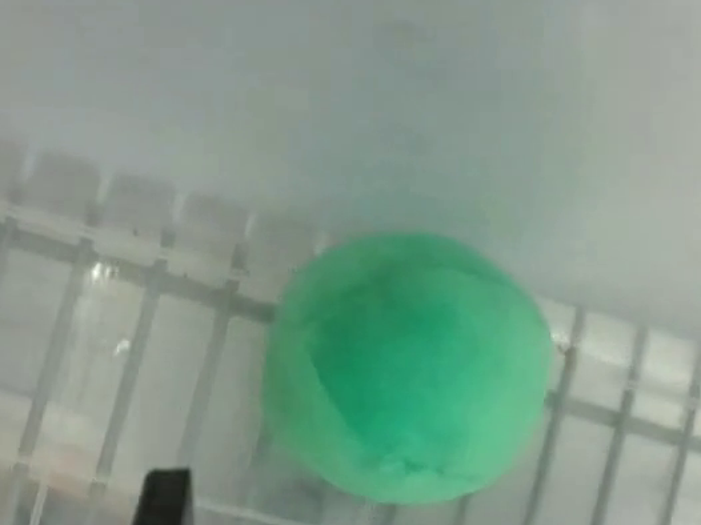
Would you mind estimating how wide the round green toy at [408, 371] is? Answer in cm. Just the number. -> 6
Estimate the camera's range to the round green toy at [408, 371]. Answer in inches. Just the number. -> 8
